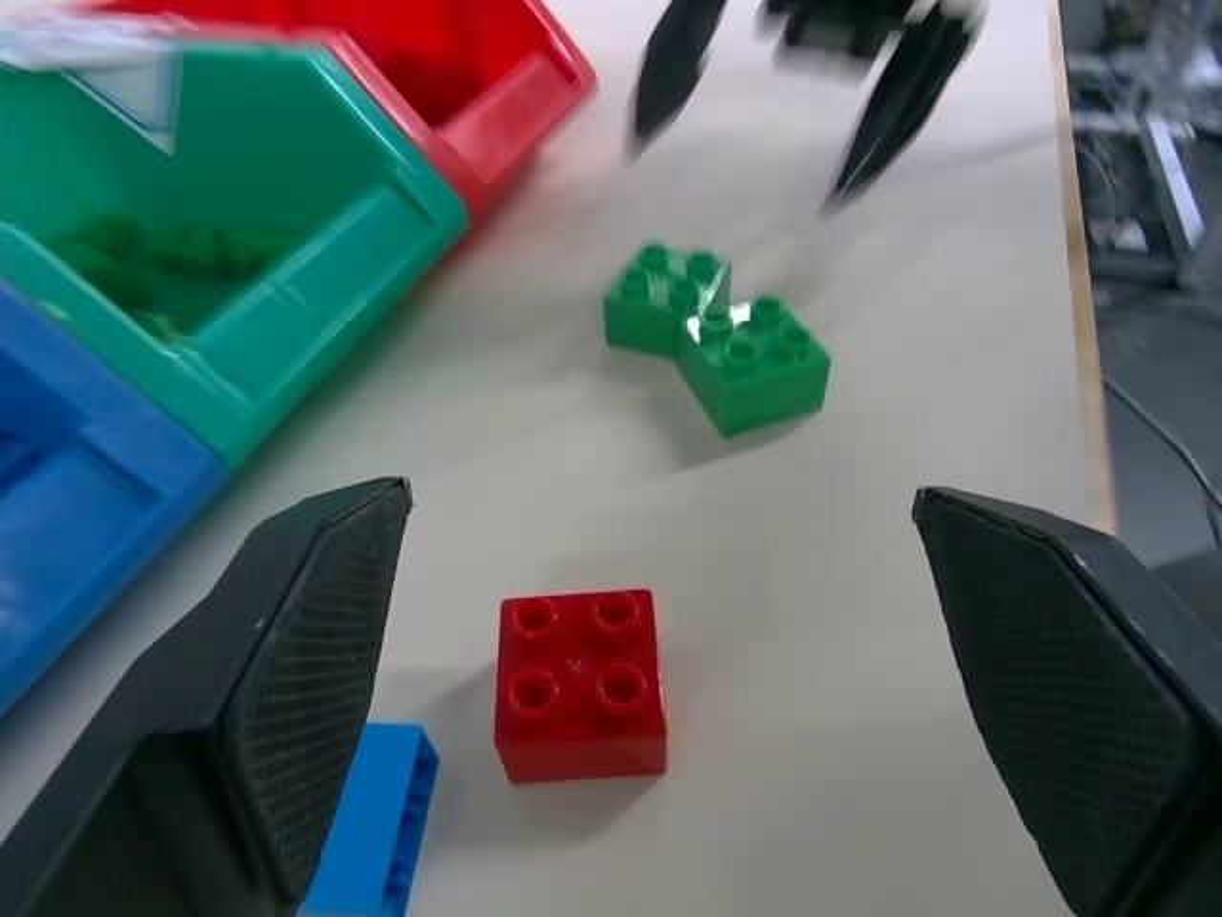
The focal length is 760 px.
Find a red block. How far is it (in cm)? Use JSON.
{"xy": [583, 682], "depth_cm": 14.6}
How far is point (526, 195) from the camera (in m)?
0.322
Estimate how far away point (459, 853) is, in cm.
14.2
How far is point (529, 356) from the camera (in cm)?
24.7
